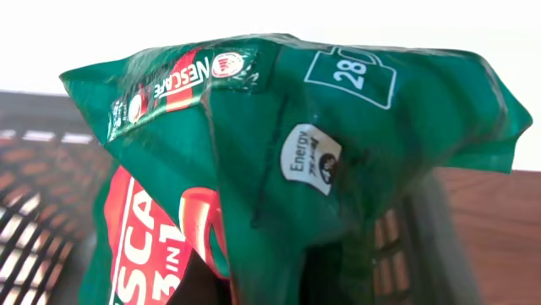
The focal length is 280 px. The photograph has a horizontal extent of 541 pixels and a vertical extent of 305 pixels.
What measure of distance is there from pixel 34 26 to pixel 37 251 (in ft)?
0.88

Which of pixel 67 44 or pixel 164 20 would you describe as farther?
pixel 67 44

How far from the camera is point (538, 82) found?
0.36m

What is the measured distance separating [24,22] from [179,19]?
18.8 centimetres

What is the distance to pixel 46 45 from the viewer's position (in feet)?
1.15

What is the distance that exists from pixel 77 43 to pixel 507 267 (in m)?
0.71

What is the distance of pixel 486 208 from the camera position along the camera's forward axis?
487 millimetres

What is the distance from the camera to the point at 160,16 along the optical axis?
12.47 inches

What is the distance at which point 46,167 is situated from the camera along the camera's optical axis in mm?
290

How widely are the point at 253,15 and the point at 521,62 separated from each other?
33.7 cm

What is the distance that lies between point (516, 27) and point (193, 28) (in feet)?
1.20

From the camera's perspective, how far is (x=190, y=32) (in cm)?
33.3

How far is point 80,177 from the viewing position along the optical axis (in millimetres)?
311

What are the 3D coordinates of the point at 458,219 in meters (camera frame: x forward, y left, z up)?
(0.476, -0.334, -0.118)

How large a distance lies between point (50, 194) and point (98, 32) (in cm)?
20.4

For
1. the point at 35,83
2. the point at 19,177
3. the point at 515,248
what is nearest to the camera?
the point at 19,177

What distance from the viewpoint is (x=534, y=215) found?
0.48 metres

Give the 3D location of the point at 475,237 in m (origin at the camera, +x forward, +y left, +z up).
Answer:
(0.459, -0.350, -0.146)

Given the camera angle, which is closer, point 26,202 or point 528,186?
point 26,202

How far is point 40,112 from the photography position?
0.23m

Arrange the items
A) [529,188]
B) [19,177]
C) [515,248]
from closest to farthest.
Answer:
[19,177] → [515,248] → [529,188]

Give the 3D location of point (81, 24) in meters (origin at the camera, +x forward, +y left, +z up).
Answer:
(0.325, 0.223, 0.152)

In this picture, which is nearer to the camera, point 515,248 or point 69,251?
point 69,251
